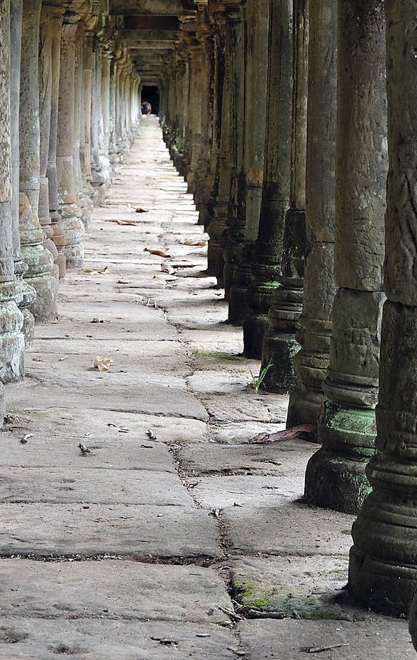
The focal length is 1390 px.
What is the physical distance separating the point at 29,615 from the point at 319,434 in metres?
2.22

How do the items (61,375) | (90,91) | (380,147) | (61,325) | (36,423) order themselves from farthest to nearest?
(90,91), (61,325), (61,375), (36,423), (380,147)

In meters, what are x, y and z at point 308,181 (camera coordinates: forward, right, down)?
(8.07, 0.58, -0.86)

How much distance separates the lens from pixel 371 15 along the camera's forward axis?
6395 millimetres

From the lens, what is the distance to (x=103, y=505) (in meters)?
6.62

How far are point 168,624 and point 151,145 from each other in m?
58.4

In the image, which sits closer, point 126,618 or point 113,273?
point 126,618

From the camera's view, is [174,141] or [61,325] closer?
[61,325]

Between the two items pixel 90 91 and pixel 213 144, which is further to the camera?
pixel 90 91

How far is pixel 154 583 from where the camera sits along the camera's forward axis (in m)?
5.43

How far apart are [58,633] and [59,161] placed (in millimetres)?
11860

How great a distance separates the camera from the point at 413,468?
17.0 ft

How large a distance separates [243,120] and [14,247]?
442 cm

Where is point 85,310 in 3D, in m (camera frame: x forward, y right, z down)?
(13.69, -1.22, -0.19)

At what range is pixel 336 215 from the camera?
6.64m

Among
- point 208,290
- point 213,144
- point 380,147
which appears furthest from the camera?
point 213,144

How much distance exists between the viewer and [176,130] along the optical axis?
45717 mm

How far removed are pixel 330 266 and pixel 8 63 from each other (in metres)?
2.64

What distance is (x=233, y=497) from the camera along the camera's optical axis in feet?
22.7

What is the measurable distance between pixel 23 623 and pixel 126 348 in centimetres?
674

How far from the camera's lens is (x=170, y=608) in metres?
5.14

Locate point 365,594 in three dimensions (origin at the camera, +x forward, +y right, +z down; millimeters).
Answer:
(5226, 593, 997)

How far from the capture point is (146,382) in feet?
33.0
